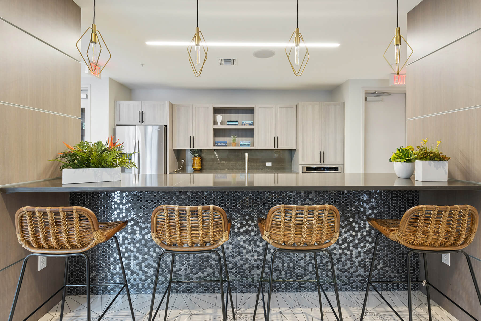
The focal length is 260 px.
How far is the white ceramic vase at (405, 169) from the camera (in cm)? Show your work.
Edges: (393, 167), (414, 167)
Actual span ≈ 16.5 cm
Span in pixels = 414 − 393 = 21 px
Distance = focal length × actual span ÷ span in pixels = 260 × 16.5 ÷ 21 = 204.3 cm
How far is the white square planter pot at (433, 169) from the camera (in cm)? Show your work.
Edges: (415, 170), (447, 171)
Actual span ≈ 22.8 cm
Span in pixels = √((447 − 415)² + (171 − 170)²) = 32 px
Distance = focal length × actual span ÷ span in pixels = 260 × 22.8 ÷ 32 = 185.2 cm
